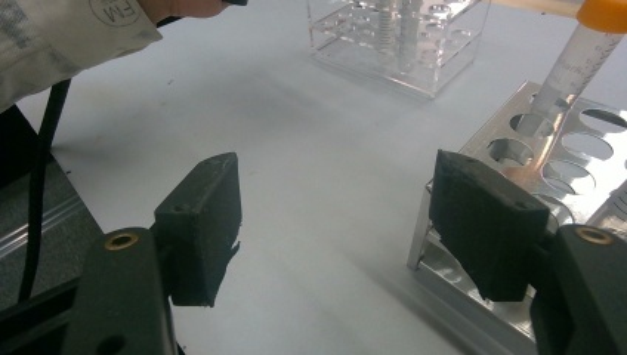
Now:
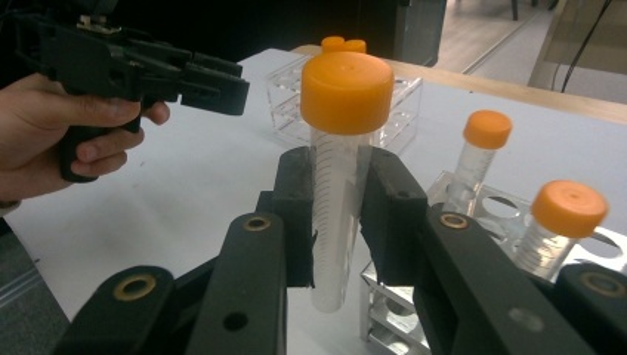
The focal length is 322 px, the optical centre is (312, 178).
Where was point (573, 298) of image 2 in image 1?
on the gripper
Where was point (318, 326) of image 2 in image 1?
[361, 250]
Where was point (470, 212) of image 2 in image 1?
[560, 124]
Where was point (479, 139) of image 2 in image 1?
[603, 18]
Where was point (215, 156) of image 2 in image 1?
[247, 76]
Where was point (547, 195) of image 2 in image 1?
out of view
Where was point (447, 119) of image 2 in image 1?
[512, 42]
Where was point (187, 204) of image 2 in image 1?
[218, 124]
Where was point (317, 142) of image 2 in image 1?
moved
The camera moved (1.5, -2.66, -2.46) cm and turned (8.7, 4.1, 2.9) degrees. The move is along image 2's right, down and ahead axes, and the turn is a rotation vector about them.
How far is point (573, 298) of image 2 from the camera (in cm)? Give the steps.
In image 1: it moves with the camera, so can't triangulate
Estimated depth ~ 5.8 cm
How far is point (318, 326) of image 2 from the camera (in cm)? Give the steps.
In image 1: (361, 250)
Lens distortion: small
With the camera's turn undone = (361, 250) rotated by (-8.7, -4.1, -2.9) degrees = (344, 301)
Parallax in x = 344 - 318 = 26 px
Pixels from centre = 344 - 312 = 32 px
Depth = (focal length * move right - pixels from centre * move ahead) / parallax = (322 * 1.5 - 32 * (-2.46)) / 26 = (483 - (-78.72)) / 26 = 561.72 / 26 = 21.6 cm
